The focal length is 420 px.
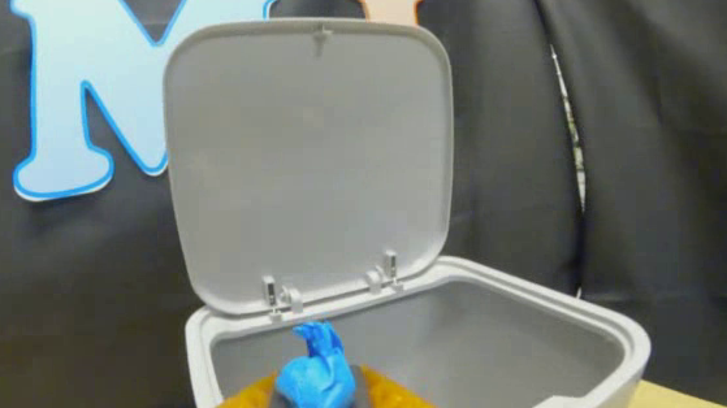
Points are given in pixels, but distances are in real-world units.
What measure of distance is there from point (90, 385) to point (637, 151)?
43.90 inches

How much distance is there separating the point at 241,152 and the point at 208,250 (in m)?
0.069

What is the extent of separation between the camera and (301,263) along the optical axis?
0.265 meters

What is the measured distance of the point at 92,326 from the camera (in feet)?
1.439

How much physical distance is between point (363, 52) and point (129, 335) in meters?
0.487

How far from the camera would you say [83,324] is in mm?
432

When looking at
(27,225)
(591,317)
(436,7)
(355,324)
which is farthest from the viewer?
(436,7)

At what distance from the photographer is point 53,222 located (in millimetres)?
414

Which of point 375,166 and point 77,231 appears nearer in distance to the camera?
point 375,166

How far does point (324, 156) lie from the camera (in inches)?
10.23

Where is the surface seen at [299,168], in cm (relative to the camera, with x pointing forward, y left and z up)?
(25.3, 3.9, 2.5)

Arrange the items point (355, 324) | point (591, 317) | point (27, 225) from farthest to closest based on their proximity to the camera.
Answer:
point (27, 225) → point (355, 324) → point (591, 317)

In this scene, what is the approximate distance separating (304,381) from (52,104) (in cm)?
51.5

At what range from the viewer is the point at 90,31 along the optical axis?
0.421 m

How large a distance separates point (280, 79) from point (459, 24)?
72.4cm

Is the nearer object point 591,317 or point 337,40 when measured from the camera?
point 591,317

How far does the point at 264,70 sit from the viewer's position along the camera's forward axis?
0.228 metres

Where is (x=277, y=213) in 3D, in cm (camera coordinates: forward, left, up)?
(25.1, 5.3, -0.7)

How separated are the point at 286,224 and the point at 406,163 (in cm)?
9.8

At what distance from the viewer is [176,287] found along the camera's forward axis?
496 millimetres

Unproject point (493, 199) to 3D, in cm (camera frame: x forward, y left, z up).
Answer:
(85.2, -27.7, 0.9)

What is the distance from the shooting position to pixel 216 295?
24.0cm

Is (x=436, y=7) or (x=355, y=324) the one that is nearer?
(x=355, y=324)
